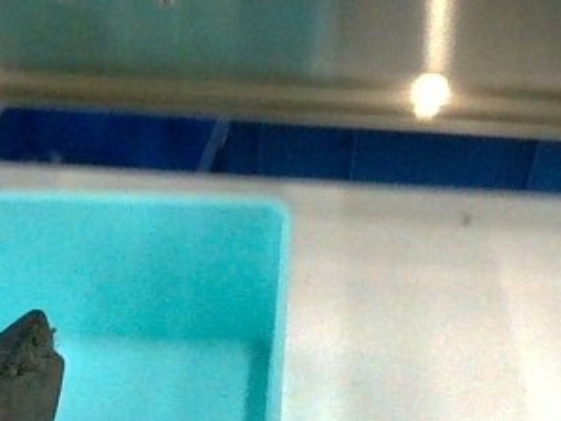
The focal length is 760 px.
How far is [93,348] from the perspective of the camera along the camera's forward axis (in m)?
0.415

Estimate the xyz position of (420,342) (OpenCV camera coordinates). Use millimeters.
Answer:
(79, 74, 427)

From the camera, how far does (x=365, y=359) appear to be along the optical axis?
41.6 cm

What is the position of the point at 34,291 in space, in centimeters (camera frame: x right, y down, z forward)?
(-12.7, 4.2, 40.1)

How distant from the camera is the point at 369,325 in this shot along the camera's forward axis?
1.425 feet

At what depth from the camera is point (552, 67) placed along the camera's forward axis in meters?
0.420

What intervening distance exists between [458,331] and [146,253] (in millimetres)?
182

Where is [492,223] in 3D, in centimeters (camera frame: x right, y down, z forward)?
(14.2, 0.8, 50.4)

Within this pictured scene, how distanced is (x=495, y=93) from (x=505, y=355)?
5.89 inches

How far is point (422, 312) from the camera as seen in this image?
17.44 inches

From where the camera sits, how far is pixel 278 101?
0.447 meters

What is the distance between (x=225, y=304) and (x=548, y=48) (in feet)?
0.743

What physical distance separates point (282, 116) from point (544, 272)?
0.191m

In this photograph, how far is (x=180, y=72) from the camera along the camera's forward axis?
17.48 inches

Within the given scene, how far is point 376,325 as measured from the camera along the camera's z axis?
1.426ft

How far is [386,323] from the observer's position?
1.431 feet
